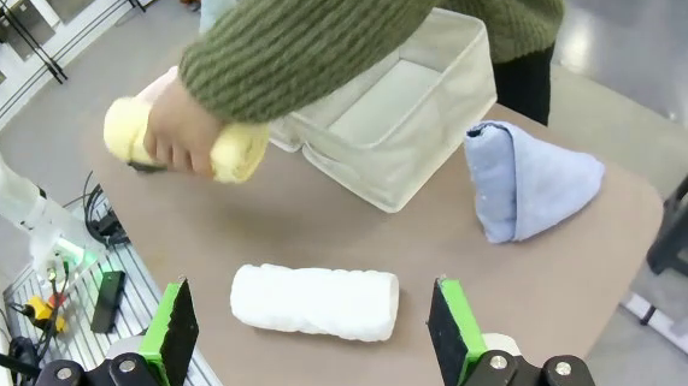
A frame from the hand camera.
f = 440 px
Operator: How much is the width of the white roll at pixel column 352, row 306?
Robot: 8 cm
Operator: What's the range from the camera to the light blue towel at pixel column 534, row 183?
Robot: 45 cm
Operator: The white roll at pixel column 352, row 306 or the yellow roll at pixel column 234, row 138: which one is nearer the camera?
Robot: The yellow roll
